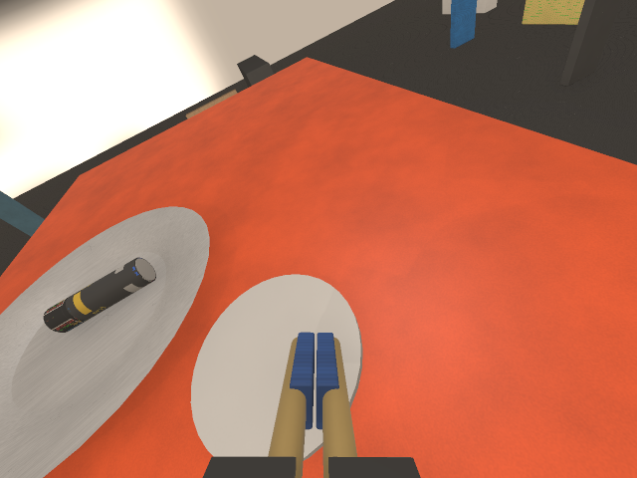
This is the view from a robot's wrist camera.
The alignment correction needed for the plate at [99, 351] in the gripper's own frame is 14 cm left and 3 cm down.
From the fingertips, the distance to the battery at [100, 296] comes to 17 cm.
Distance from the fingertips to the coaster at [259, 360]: 3 cm.
